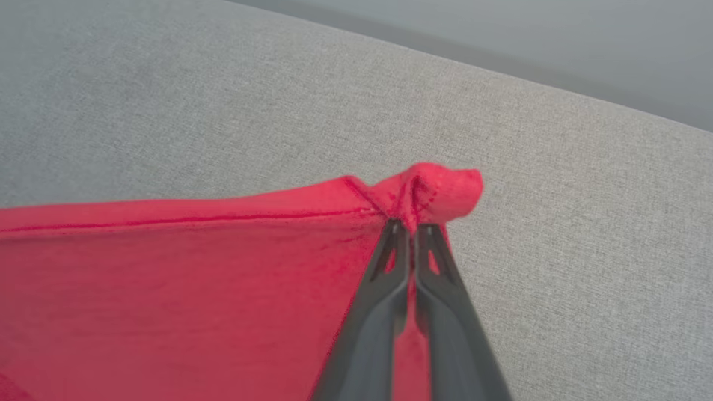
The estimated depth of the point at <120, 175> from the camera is 32.4 cm.
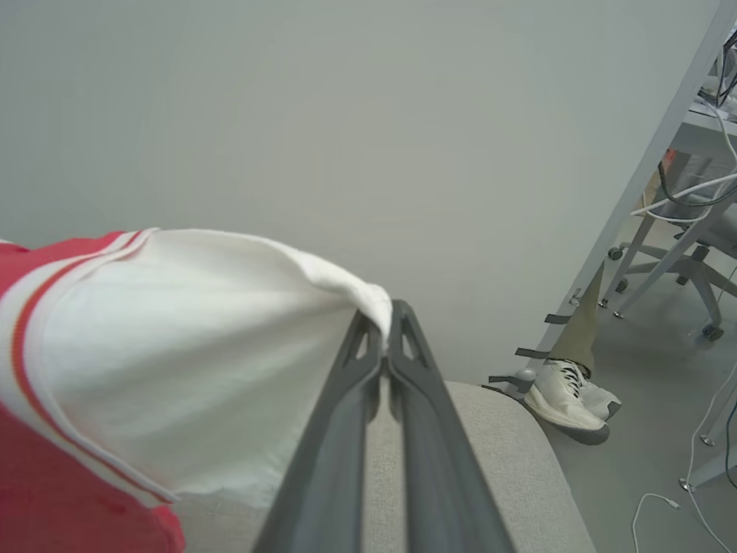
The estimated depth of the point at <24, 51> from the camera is 50.0 cm.
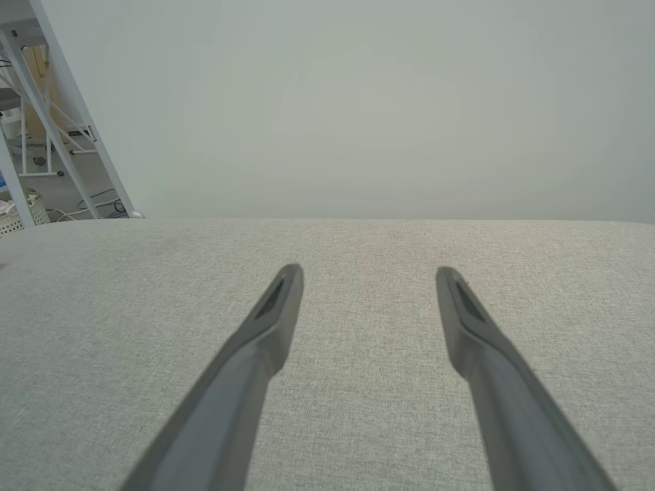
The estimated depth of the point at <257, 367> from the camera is 7.5 cm.
